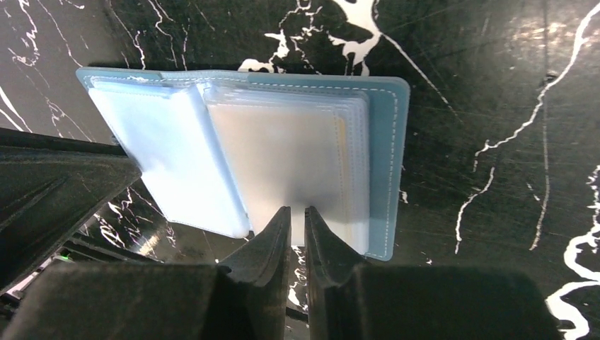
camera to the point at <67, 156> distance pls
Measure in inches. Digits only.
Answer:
5.6
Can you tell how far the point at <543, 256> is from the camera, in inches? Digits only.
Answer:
5.1
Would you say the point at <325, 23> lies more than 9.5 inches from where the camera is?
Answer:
no
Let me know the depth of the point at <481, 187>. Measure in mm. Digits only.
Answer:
118
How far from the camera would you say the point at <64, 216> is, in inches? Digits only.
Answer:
5.9
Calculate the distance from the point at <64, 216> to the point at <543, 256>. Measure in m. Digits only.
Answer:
0.221
